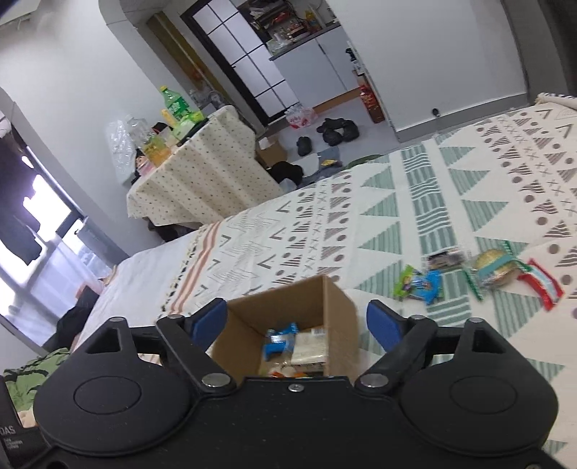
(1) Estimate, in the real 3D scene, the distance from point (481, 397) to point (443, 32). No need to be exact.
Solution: Roughly 155 centimeters in a straight line.
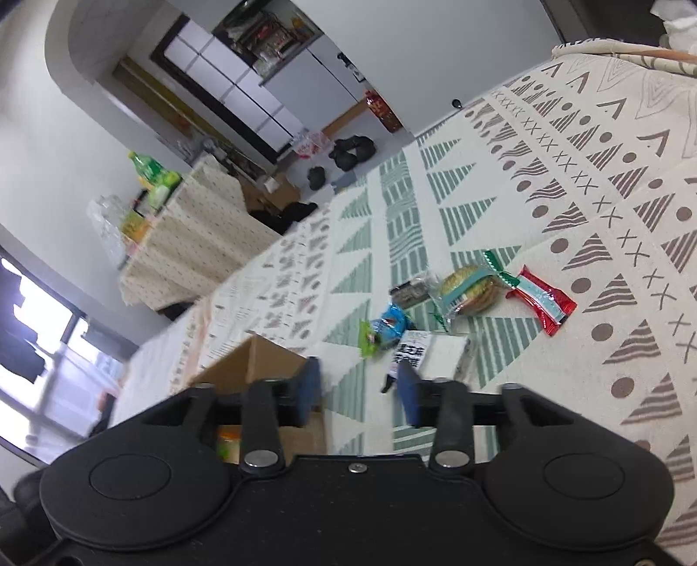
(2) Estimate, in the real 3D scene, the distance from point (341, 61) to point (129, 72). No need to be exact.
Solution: Roughly 225 centimeters in a straight line.
